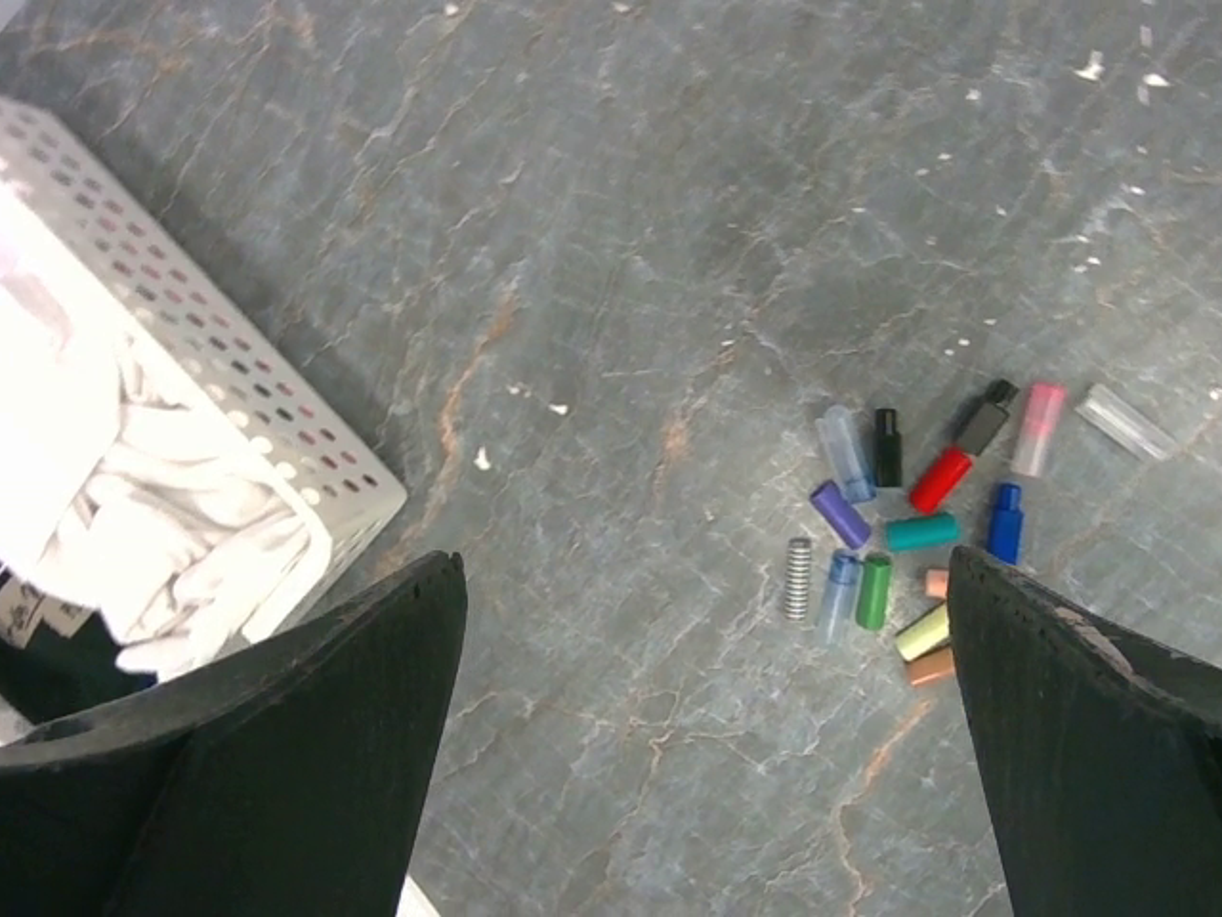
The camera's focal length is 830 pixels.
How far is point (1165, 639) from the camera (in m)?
0.358
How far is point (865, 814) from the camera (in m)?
0.394
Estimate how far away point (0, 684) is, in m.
0.385
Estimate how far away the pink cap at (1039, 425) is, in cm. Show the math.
Actual size ≈ 3.9 cm
Edges: (1028, 476), (1049, 385)
Size in the image = √((1049 - 1028)² + (476 - 385)²) = 93 px
Depth = focal length · actual size / size in the image = 830 · 3.9 / 93 = 34.8 cm
